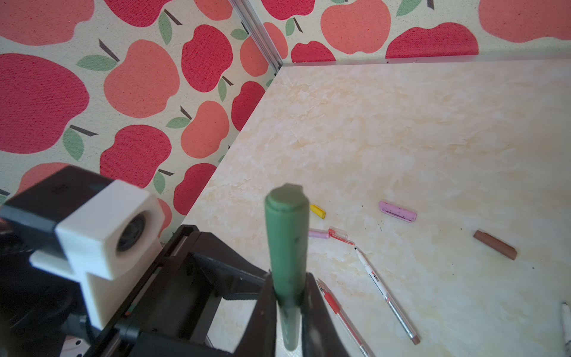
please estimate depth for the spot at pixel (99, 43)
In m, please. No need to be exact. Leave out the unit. 0.44
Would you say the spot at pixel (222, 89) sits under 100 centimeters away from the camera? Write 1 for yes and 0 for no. 1
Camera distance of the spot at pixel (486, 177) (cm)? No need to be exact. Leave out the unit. 30
